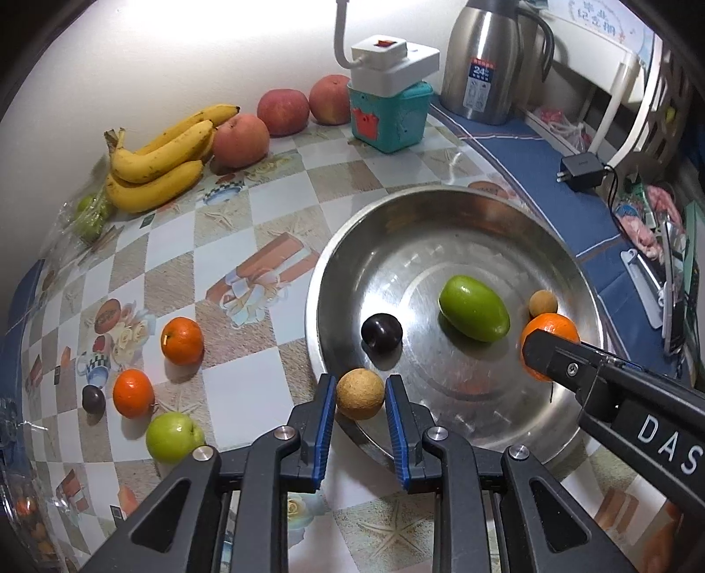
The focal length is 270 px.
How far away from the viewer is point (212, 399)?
17.3 centimetres

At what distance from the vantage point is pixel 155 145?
0.239m

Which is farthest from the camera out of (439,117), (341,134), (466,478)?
(439,117)

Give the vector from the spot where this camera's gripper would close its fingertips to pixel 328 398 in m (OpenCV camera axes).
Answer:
(-0.011, -0.001, -0.032)

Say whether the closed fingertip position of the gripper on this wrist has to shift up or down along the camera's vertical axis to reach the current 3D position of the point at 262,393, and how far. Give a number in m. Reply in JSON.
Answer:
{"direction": "down", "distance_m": 0.023}

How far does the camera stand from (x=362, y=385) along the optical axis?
119mm

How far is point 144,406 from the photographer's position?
5.93 inches

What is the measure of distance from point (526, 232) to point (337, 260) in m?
0.172

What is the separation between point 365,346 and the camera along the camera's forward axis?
18.7cm

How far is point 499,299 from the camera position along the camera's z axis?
0.553ft

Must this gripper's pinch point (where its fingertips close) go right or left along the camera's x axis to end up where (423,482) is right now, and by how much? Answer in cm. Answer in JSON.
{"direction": "right", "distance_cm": 1.8}

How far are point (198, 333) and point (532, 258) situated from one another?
288mm

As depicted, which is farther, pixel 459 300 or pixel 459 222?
pixel 459 222

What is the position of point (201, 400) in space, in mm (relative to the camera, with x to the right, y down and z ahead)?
(-118, 69, 173)

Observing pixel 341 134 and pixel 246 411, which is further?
pixel 341 134

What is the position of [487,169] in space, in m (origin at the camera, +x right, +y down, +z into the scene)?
(0.159, -0.173, 0.272)

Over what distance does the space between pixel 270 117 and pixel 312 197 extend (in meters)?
0.162

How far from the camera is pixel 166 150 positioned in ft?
0.739

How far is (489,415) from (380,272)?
136mm

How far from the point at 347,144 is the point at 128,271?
30.5 centimetres

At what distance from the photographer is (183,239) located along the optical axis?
9.25 inches

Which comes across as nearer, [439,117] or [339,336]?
[339,336]

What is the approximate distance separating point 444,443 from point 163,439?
0.555 feet

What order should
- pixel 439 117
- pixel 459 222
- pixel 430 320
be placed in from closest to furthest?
pixel 430 320 < pixel 459 222 < pixel 439 117

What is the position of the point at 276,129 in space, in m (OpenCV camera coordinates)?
(-0.109, -0.244, 0.294)

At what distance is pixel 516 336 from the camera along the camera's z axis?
0.187 meters

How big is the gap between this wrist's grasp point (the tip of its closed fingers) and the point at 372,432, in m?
0.036
